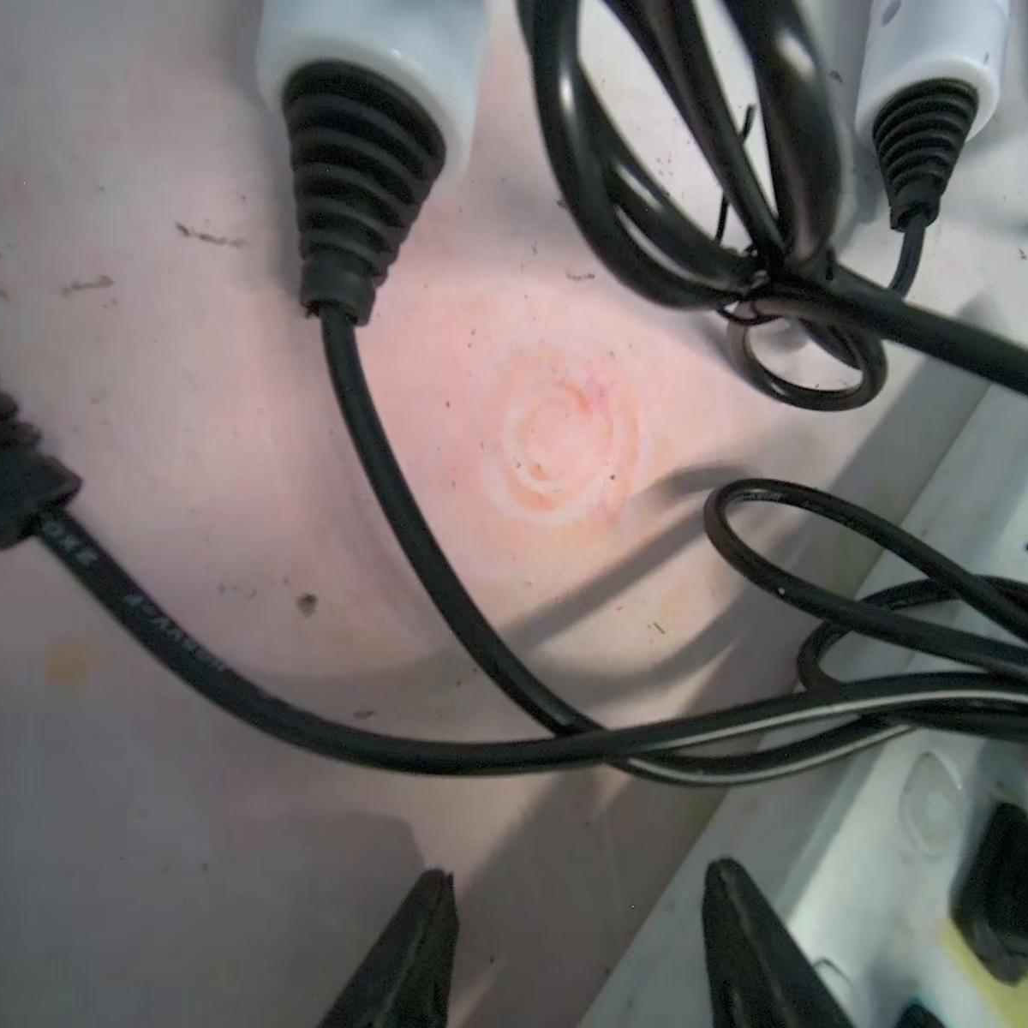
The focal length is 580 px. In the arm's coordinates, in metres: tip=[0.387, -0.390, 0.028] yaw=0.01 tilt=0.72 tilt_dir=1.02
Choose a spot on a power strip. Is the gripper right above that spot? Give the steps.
Power strip: pixel (852, 840)
Where the gripper would land: (551, 856)
Offset right in the image ≈ 0.040 m
Offset up in the image ≈ 0.006 m
Image right, in the arm's axes = (cos(yaw), sin(yaw)) = (cos(0.01), sin(0.01)) = (1.000, 0.010)
Image up, in the arm's axes = (-sin(yaw), cos(yaw)) = (-0.010, 1.000)
Move = offset right · image right + offset up · image up = 0.040 · (1.000, 0.010) + 0.006 · (-0.010, 1.000) = (0.040, 0.006) m
Goal = tip + move = (0.387, -0.390) + (0.040, 0.006) = (0.427, -0.384) m
Length of the move = √(0.040² + 0.006²) = 0.040 m
Lined up (within 0.02 m)? 0.040 ≥ 0.02, so no
